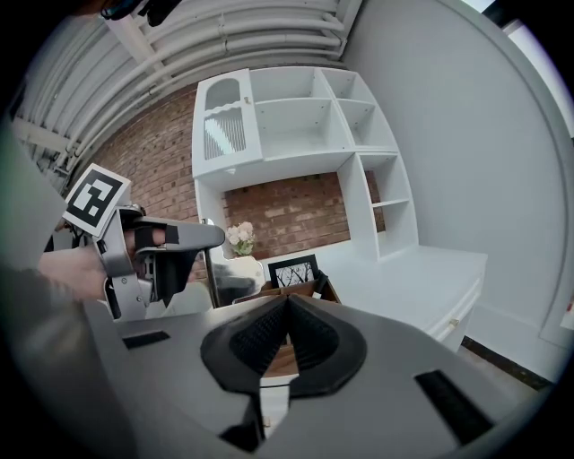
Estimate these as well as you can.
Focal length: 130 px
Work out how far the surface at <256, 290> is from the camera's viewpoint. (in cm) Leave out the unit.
17.7
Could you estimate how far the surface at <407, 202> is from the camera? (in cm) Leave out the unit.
56.7
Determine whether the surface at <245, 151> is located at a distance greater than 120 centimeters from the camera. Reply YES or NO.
NO
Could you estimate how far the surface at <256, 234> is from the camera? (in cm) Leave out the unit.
80.8
